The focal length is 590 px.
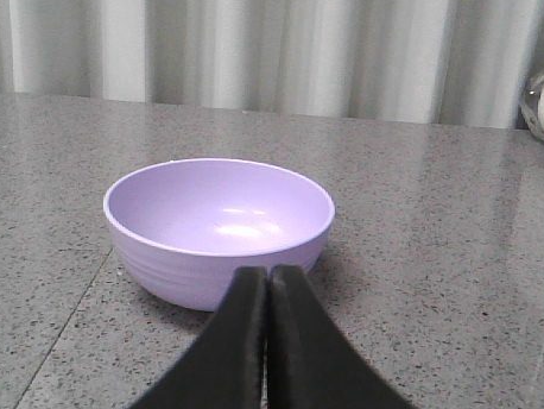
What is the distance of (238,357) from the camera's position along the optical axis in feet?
0.277

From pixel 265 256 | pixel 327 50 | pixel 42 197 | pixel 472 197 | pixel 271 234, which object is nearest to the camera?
pixel 265 256

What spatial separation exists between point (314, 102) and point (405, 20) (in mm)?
154

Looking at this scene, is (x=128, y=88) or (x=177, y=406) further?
(x=128, y=88)

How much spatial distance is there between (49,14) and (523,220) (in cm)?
60.4

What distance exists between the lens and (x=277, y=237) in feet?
1.283

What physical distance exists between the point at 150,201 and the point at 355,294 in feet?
0.471

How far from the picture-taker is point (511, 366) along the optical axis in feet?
1.060

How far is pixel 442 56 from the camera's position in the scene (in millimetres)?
727

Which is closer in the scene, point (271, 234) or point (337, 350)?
point (337, 350)

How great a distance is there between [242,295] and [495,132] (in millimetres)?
698

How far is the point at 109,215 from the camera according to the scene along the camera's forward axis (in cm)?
32.6

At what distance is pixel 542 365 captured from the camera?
326 millimetres

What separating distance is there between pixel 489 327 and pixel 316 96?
0.457m

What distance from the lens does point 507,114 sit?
757 mm

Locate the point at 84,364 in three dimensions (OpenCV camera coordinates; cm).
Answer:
(-9.3, 7.9, 30.1)

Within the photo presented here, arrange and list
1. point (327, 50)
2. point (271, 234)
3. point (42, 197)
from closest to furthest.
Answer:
point (271, 234), point (42, 197), point (327, 50)

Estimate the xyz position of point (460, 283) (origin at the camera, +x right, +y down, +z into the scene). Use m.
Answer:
(0.124, 0.052, 0.396)

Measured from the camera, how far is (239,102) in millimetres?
760

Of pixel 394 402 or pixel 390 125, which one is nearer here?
pixel 394 402

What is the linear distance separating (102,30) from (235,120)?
8.53 inches

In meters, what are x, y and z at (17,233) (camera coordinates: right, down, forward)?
(-0.178, 0.020, 0.418)

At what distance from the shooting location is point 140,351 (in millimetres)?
312
